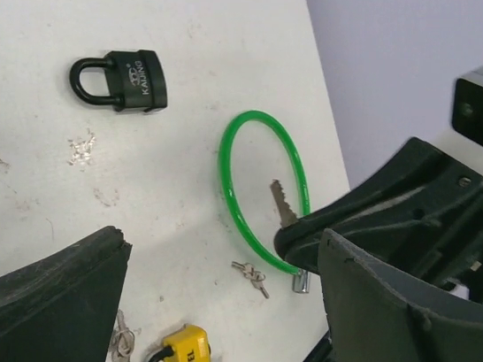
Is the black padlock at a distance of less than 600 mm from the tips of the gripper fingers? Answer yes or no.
yes
